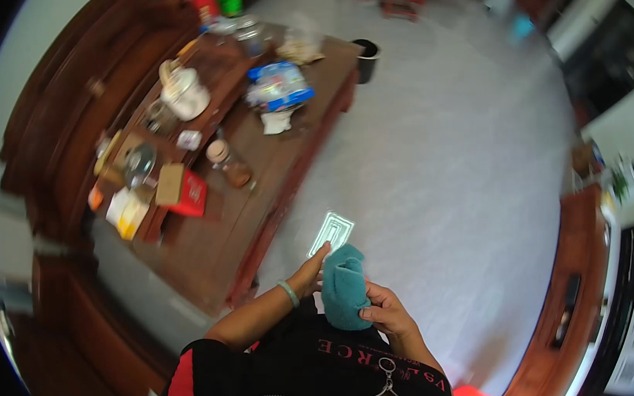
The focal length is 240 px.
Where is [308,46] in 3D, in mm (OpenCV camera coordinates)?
(-48, -659, 881)

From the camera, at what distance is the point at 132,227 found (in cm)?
62.4

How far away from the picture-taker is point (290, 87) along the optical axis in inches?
30.44

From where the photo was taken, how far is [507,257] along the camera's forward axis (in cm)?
117.9

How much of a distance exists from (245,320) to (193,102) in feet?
2.302

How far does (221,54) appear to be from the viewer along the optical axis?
2.758ft

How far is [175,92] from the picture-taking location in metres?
0.624

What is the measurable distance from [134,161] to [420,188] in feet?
4.771

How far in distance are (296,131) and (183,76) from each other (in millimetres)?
485

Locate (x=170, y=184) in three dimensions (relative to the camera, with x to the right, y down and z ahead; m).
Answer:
(-0.446, -0.040, 0.620)

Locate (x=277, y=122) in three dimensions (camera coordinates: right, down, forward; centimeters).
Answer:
(-15.3, -28.7, 86.3)

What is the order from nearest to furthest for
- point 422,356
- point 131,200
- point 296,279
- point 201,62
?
point 422,356 → point 296,279 → point 131,200 → point 201,62

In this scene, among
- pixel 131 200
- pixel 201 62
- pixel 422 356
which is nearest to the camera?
pixel 422 356

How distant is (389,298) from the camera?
13.07 inches

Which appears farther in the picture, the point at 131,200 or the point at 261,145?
the point at 261,145

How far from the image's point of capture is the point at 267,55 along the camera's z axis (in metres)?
0.854

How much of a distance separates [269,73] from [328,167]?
2.398 feet

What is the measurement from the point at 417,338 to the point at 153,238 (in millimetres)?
875

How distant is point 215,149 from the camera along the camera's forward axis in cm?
61.5

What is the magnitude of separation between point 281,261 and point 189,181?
0.807 meters

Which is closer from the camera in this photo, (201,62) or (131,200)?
(131,200)

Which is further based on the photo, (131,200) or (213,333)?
(131,200)

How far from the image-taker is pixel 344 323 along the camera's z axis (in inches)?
12.82
